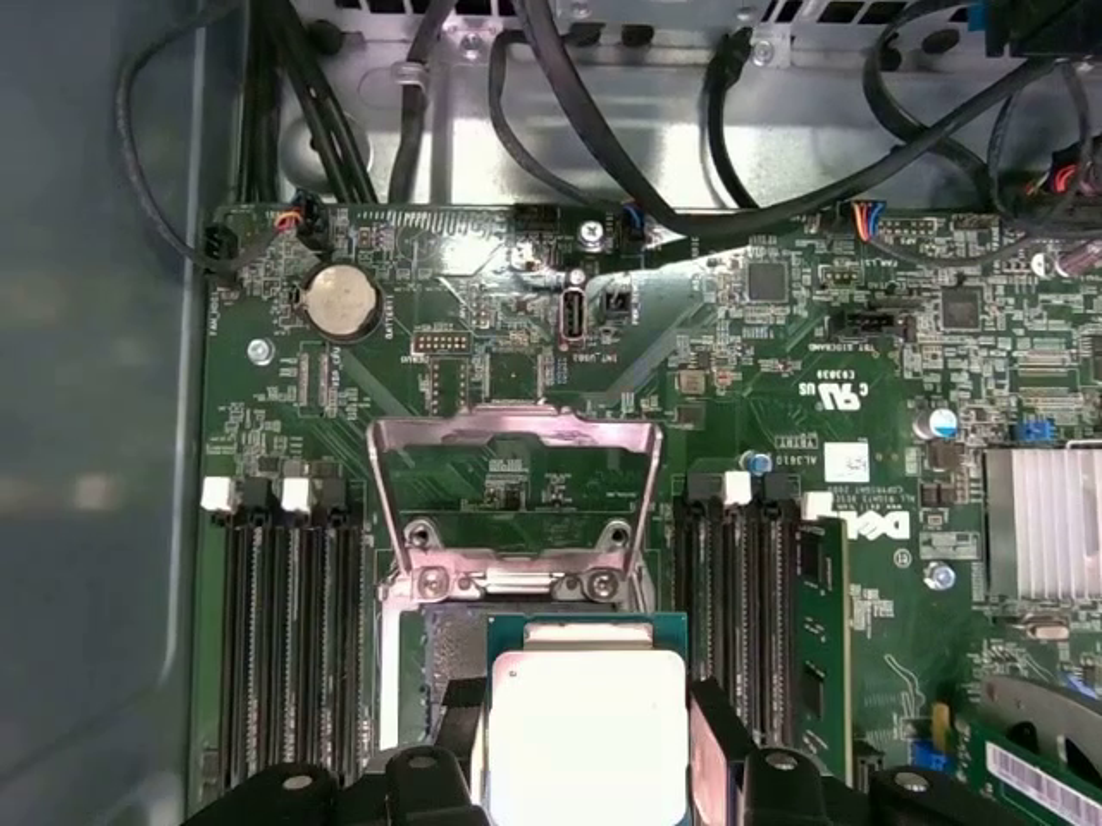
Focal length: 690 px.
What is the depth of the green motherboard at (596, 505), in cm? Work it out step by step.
Real size ≈ 21.7 cm
Edge pixels: (204, 505), (987, 505)
Size in the image = 987 - 204 = 783 px
Distance = focal length · real size / size in the image = 690 · 21.7 / 783 = 19.1 cm
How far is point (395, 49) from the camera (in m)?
0.22
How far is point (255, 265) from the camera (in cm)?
19.7
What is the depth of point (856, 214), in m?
0.18
